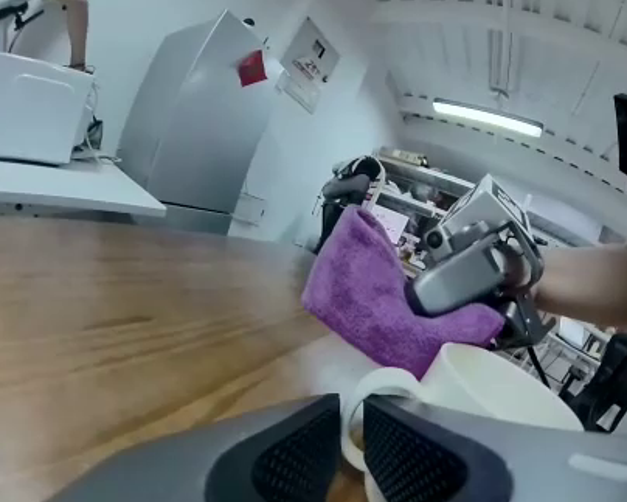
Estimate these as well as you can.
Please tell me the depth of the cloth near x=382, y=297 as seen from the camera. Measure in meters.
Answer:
Roughly 0.118 m from the viewpoint.
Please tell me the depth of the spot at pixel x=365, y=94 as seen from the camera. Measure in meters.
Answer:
Roughly 2.351 m from the viewpoint.
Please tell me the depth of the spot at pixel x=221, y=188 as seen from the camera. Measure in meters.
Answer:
Roughly 1.177 m from the viewpoint.
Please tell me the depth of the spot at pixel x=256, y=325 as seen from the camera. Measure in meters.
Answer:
Roughly 0.232 m from the viewpoint.
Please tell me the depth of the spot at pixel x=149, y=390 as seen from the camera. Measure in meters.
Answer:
Roughly 0.115 m from the viewpoint.
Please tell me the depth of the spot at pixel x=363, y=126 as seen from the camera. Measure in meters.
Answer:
Roughly 2.595 m from the viewpoint.
